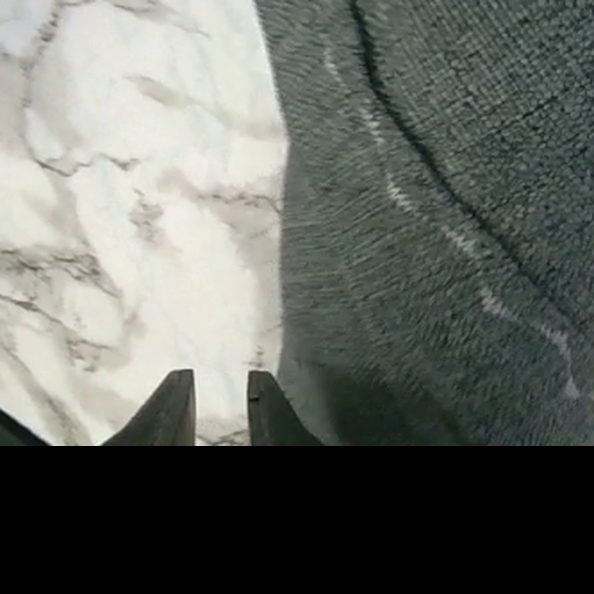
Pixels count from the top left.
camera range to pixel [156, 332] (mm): 236
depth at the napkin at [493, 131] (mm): 97
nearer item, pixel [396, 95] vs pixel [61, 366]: pixel [396, 95]
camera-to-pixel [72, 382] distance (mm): 285
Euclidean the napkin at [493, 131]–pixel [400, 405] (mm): 51
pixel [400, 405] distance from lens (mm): 121
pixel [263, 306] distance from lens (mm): 199
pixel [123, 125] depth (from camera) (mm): 210
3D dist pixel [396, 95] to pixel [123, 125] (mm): 128
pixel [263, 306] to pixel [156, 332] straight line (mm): 55
